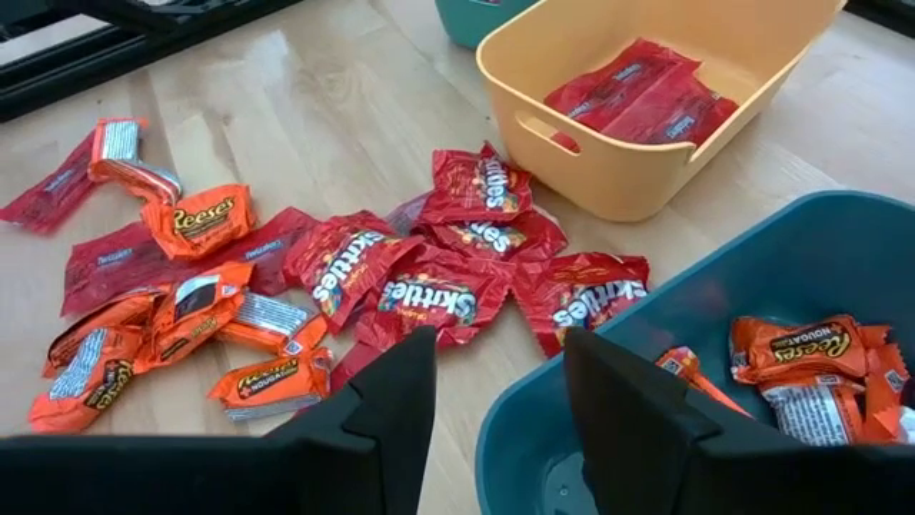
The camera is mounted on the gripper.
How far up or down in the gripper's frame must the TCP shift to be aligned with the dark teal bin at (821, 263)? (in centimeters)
down 2.1 cm
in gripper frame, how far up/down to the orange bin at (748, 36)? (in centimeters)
up 9.0 cm
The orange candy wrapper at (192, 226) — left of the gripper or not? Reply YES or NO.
YES
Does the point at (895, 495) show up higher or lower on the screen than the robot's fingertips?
lower
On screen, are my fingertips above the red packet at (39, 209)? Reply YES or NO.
NO
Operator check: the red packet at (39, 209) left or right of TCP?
left
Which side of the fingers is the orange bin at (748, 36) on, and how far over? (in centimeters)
right 19.5 cm
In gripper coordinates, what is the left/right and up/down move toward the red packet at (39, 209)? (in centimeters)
left 35.1 cm; down 3.7 cm
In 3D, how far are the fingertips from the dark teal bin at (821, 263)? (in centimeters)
18.9 cm
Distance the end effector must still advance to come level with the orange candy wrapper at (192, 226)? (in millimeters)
210 mm
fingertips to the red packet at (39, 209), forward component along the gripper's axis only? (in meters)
0.266 m
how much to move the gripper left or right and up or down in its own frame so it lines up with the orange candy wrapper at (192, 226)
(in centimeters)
left 19.5 cm; down 3.5 cm
